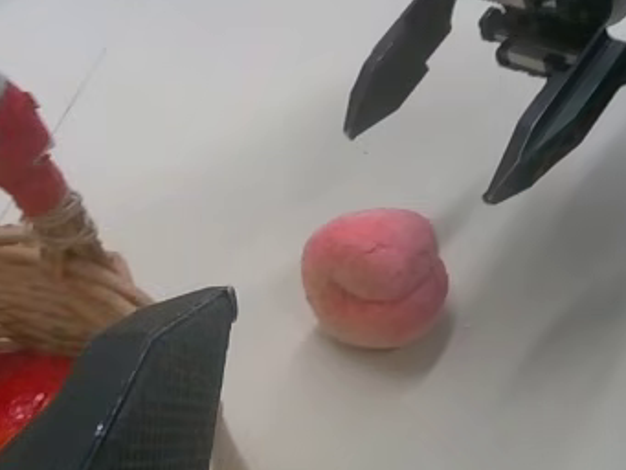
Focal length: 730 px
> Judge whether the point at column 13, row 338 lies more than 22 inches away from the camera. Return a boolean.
false
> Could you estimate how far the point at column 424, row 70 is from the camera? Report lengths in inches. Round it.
about 13 inches
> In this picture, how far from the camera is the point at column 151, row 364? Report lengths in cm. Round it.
about 7 centimetres
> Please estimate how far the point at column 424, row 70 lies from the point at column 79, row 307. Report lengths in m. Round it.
about 0.17 metres
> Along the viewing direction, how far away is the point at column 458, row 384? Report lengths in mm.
about 294 millimetres
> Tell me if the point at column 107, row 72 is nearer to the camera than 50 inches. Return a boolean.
true
